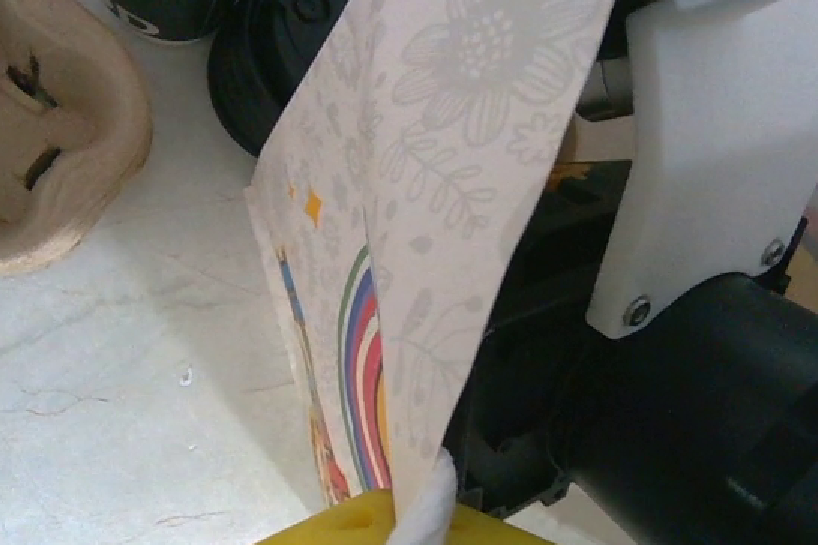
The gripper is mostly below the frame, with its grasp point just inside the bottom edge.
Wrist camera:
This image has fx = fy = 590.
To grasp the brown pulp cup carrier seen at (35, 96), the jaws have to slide left.
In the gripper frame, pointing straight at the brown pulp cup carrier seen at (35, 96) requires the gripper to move up.
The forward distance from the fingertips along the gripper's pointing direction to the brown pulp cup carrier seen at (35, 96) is 195 mm.
